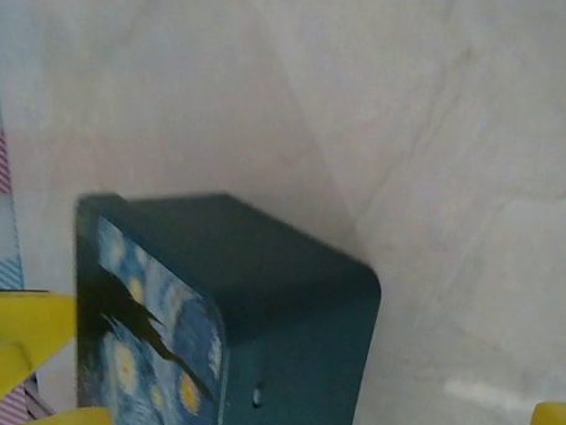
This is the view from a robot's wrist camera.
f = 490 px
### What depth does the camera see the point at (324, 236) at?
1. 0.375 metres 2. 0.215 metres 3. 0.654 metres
2

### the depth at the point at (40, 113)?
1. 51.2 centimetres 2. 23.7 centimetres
1

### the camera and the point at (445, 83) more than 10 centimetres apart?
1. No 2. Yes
2

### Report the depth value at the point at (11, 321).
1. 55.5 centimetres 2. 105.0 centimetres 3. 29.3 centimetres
3

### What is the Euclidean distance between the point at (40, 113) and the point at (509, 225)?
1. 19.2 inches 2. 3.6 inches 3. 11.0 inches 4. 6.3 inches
1

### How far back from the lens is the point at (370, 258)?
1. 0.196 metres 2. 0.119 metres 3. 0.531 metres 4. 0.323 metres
1

